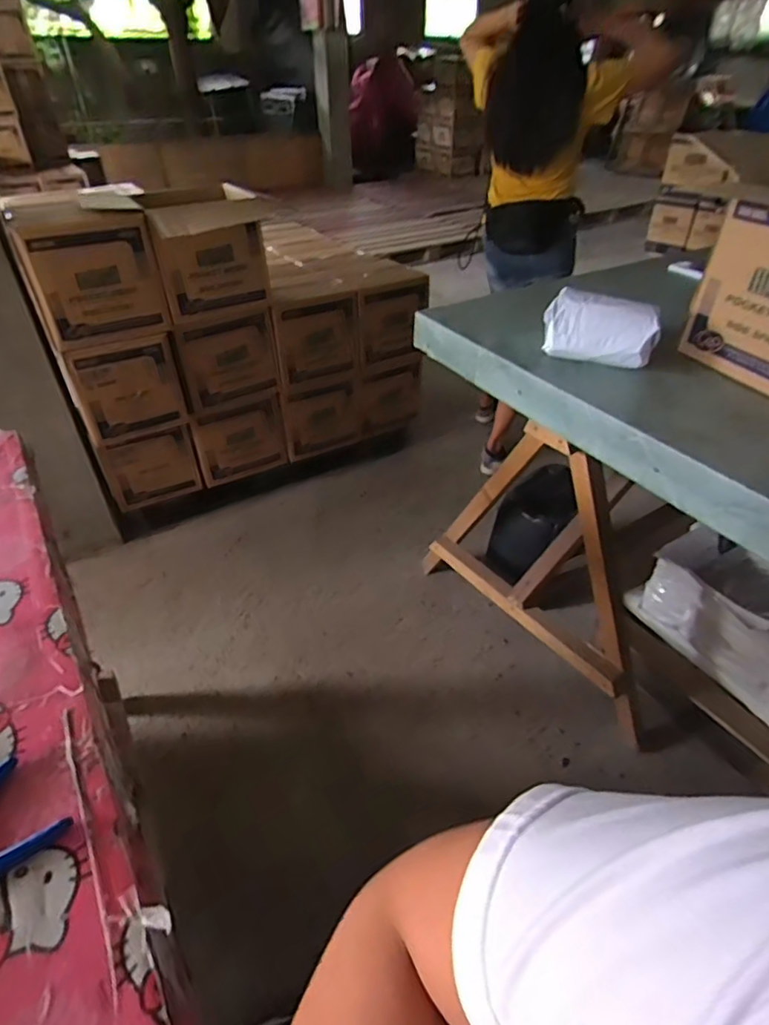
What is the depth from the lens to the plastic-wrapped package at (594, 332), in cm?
99.5
